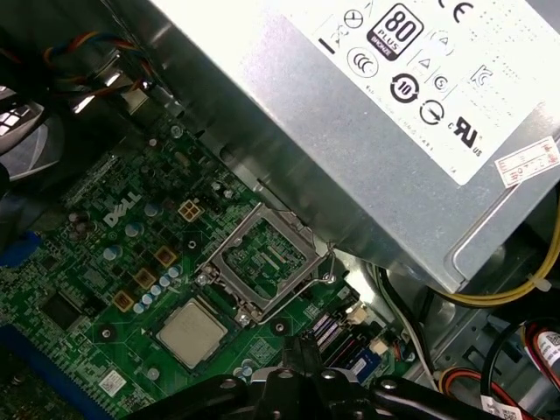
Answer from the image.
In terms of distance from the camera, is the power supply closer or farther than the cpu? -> Closer.
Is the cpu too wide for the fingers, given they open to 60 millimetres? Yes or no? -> No.
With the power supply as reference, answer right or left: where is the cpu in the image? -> Left.
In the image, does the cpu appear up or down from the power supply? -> Down.
